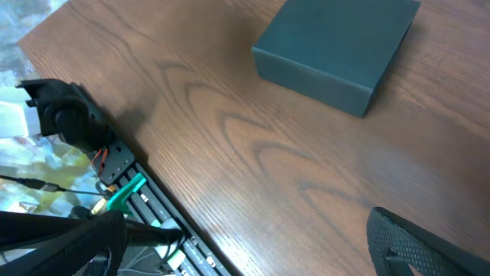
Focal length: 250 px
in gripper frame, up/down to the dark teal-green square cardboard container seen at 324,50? 1.4 in up
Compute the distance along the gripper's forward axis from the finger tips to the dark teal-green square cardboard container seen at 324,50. 12.8 in
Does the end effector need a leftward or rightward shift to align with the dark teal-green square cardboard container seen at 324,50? Right
